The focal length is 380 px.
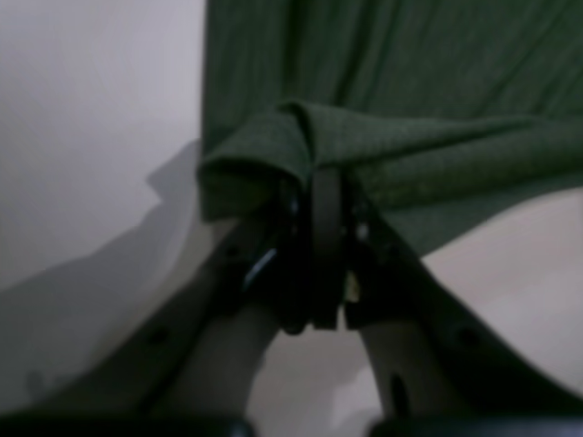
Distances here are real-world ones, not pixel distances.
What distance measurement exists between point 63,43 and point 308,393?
6.96 inches

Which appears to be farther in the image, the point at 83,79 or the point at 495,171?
the point at 495,171

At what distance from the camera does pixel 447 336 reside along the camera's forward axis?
0.198ft

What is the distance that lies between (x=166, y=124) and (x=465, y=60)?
13.6cm

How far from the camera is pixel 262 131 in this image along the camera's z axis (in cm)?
13.6

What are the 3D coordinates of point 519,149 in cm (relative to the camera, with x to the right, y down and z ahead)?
(11.5, -3.5, 18.0)

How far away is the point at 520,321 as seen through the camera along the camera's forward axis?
221mm

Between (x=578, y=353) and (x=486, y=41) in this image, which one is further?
(x=578, y=353)

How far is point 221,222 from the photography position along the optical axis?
15.0 cm

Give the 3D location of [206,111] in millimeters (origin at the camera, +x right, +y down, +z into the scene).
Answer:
(-31, -39, 139)

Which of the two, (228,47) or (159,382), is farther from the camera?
(228,47)

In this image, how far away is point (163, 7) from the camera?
0.134m

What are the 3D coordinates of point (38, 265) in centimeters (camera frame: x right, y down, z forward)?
(-8.9, 1.7, 13.9)

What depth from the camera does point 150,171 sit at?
14.3 centimetres

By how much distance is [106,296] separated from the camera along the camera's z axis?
0.148 meters

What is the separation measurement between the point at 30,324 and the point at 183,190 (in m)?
0.072

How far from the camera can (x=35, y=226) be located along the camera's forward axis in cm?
13.6

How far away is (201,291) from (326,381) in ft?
0.448

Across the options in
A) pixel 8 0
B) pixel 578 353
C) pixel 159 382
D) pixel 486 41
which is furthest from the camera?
pixel 578 353

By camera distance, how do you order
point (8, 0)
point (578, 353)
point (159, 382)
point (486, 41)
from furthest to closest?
point (578, 353) → point (486, 41) → point (8, 0) → point (159, 382)

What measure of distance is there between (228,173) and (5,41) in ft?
0.261

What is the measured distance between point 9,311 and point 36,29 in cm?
9.6

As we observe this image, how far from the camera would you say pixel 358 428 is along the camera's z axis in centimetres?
20.0
